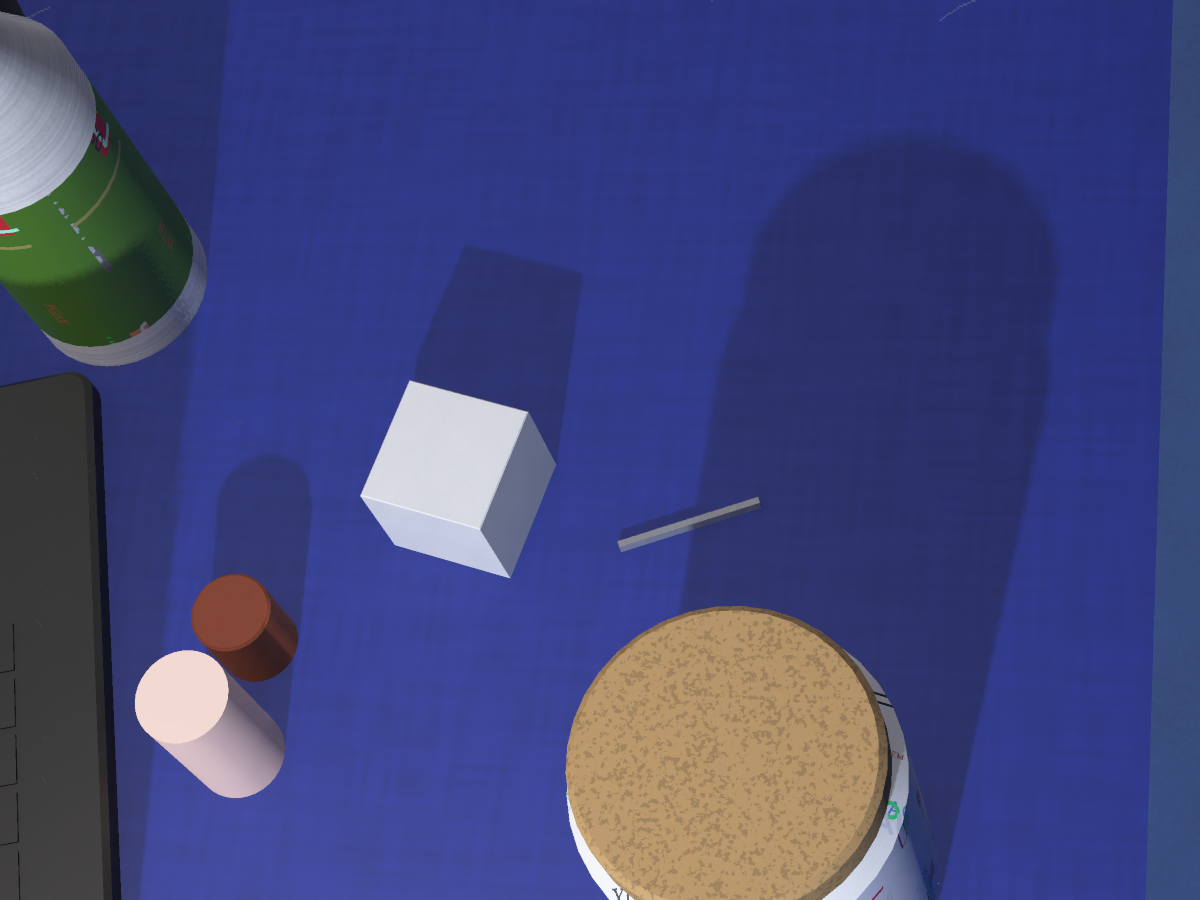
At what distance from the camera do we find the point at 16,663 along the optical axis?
2.759 feet

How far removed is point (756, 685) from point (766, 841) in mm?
41

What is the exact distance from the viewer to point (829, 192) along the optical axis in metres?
0.866

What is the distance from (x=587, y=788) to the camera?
2.206 ft

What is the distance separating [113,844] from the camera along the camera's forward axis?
814mm

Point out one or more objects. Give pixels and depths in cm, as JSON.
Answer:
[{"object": "block", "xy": [459, 478], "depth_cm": 80.4}, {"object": "cylinder", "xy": [244, 627], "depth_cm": 81.0}]

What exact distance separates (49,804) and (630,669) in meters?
0.230

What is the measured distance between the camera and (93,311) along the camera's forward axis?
2.819 ft

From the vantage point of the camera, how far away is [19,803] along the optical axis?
82.1 cm

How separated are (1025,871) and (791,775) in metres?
0.130

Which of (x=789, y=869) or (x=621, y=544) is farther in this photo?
(x=621, y=544)

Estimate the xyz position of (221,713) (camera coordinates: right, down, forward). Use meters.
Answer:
(-0.111, 0.077, 0.772)

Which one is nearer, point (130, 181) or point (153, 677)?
point (153, 677)

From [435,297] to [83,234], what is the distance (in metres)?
0.121

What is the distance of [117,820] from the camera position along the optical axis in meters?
0.822

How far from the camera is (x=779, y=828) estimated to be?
658 millimetres

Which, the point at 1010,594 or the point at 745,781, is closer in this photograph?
the point at 745,781

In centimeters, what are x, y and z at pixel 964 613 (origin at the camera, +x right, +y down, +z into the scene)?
(11.0, 4.9, 79.7)
